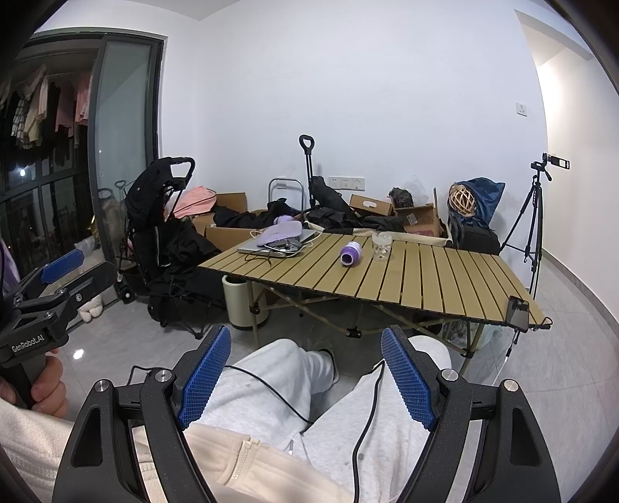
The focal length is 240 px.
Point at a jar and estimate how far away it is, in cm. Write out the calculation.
Pixel: (380, 247)
Endpoints: (382, 232), (382, 260)
Apparent size = 260 - 232 = 28 px
Real size ≈ 9.6 cm
Depth = focal length * real size / apparent size = 240 * 9.6 / 28 = 82.3 cm
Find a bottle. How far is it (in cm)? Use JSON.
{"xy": [350, 254], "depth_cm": 75.4}
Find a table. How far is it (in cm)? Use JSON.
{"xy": [426, 278], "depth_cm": 66.3}
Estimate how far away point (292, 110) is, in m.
1.486
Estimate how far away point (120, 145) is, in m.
1.295
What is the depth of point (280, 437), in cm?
26.8
